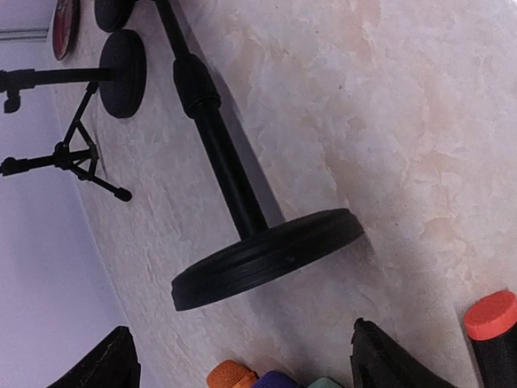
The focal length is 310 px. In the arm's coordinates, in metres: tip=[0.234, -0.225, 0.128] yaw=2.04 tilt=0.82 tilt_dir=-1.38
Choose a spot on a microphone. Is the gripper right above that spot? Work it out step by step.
Microphone: at (231, 381)
Going straight down, the gripper lands at: (384, 233)
Offset right in the image ≈ -0.106 m
Offset up in the image ≈ -0.177 m
Image right, in the arm's axes = (cos(yaw), sin(yaw)) = (cos(2.04), sin(2.04)) = (-0.452, 0.892)
Image up, in the arm's axes = (-sin(yaw), cos(yaw)) = (-0.892, -0.452)
Move = offset right × image right + offset up × image up = -0.106 × (-0.452, 0.892) + (-0.177) × (-0.892, -0.452) = (0.206, -0.015) m
Goal = tip + move = (0.234, -0.225) + (0.206, -0.015) = (0.440, -0.240) m
Length of the move = √(0.206² + (-0.015)²) = 0.207 m
Lined up (within 0.02 m)? 0.207 ≥ 0.02, so no
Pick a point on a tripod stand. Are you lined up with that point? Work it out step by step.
Tripod stand: at (68, 160)
Going straight down, the gripper lands at: (384, 233)
Offset right in the image ≈ -0.399 m
Offset up in the image ≈ 0.016 m
Image right, in the arm's axes = (cos(yaw), sin(yaw)) = (cos(2.04), sin(2.04)) = (-0.452, 0.892)
Image up, in the arm's axes = (-sin(yaw), cos(yaw)) = (-0.892, -0.452)
Move = offset right × image right + offset up × image up = -0.399 × (-0.452, 0.892) + 0.016 × (-0.892, -0.452) = (0.166, -0.363) m
Goal = tip + move = (0.234, -0.225) + (0.166, -0.363) = (0.400, -0.588) m
Length of the move = √(0.166² + (-0.363)²) = 0.399 m
Lined up (within 0.02 m)? 0.399 ≥ 0.02, so no
